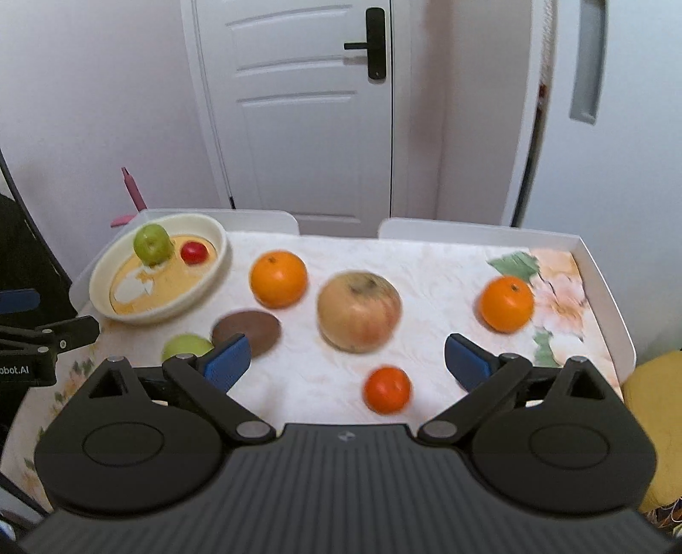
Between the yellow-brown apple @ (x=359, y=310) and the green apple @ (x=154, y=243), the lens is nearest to the yellow-brown apple.
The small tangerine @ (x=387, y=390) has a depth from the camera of 22.2 centimeters.
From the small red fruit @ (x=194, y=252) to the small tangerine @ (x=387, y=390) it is 28.6 centimeters.
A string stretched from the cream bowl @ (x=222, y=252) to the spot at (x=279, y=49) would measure 101.4 centimeters.
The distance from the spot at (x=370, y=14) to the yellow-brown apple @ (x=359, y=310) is 106.8 centimeters.
